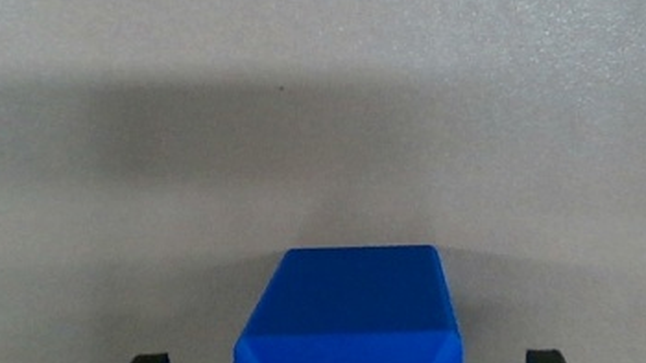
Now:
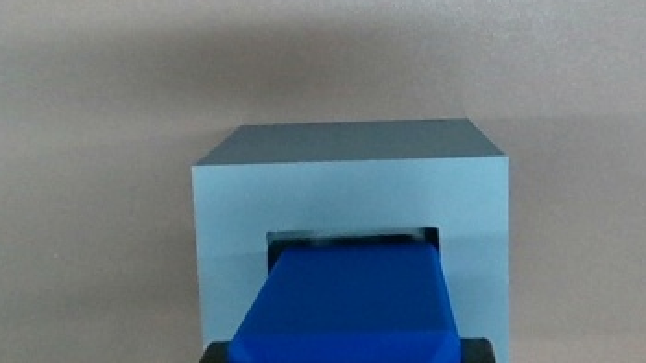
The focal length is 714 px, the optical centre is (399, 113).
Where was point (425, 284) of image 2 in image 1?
on the gripper
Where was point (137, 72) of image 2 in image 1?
out of view
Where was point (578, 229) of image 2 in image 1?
out of view
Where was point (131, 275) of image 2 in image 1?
out of view
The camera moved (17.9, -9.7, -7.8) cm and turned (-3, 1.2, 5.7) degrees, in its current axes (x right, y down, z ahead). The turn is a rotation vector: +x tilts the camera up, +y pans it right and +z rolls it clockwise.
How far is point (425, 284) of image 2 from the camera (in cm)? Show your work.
In image 1: it moves with the camera, so can't triangulate
Depth ≈ 17.0 cm
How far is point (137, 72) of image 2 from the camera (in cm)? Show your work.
In image 1: out of view, so can't triangulate
Depth ≈ 27.4 cm
